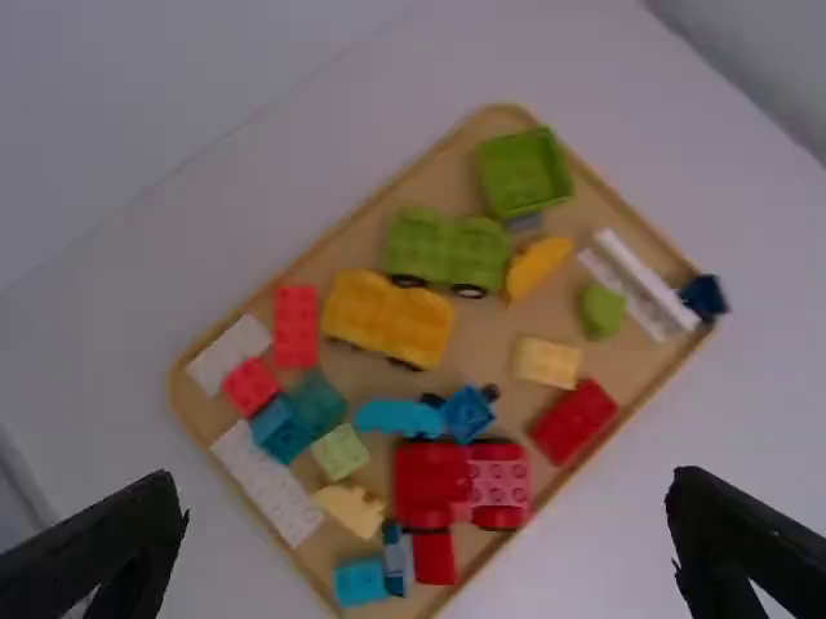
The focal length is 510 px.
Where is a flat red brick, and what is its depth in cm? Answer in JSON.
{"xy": [294, 326], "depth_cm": 39.2}
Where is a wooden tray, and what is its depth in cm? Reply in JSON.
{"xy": [213, 432], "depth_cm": 37.8}
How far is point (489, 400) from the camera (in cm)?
38.5
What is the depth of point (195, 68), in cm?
37.1
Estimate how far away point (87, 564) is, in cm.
6.9
